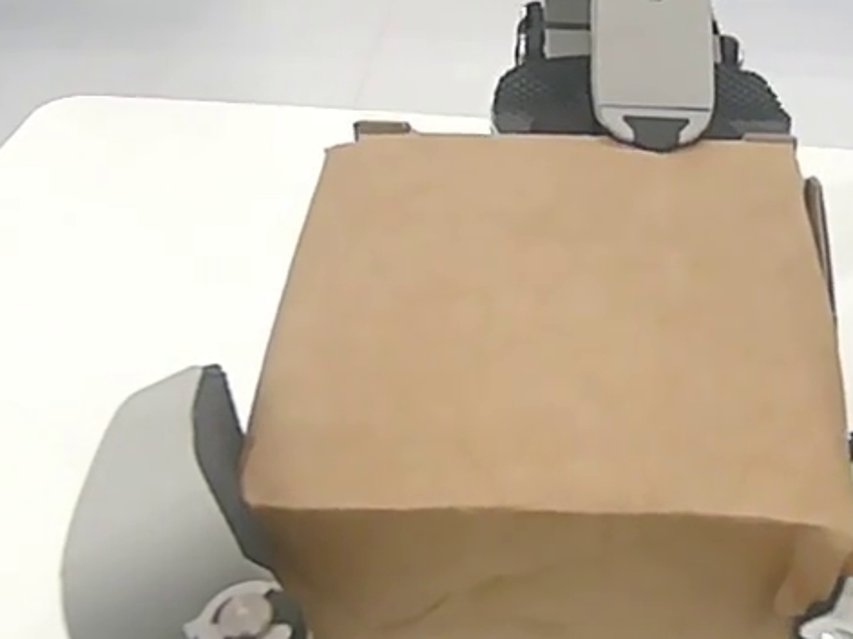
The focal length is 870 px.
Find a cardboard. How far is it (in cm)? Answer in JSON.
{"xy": [555, 498], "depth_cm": 9.9}
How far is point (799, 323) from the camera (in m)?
0.123
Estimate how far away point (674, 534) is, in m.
0.099
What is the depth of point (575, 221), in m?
0.137
